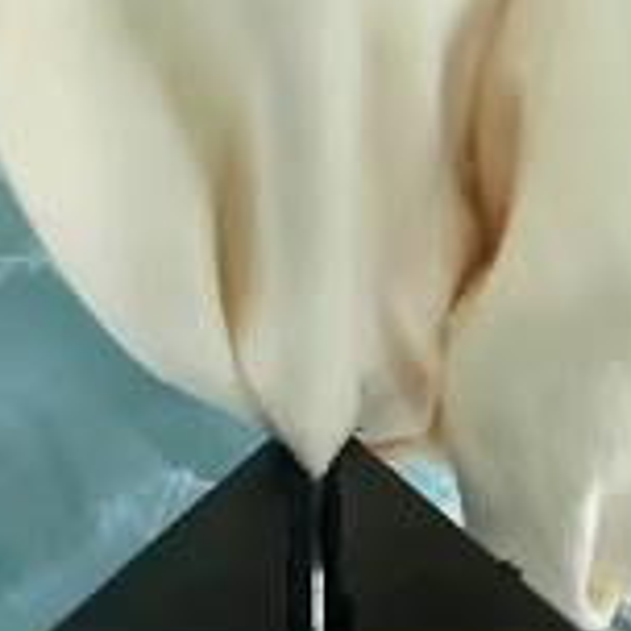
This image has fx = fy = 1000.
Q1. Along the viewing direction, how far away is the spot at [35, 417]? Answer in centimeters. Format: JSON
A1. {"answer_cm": 21}

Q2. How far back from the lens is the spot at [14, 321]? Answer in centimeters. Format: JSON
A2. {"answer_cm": 19}

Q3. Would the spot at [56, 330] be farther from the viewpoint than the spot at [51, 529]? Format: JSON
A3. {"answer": false}

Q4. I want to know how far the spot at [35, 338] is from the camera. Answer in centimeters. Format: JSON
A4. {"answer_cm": 20}

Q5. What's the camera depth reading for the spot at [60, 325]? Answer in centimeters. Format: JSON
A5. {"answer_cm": 20}

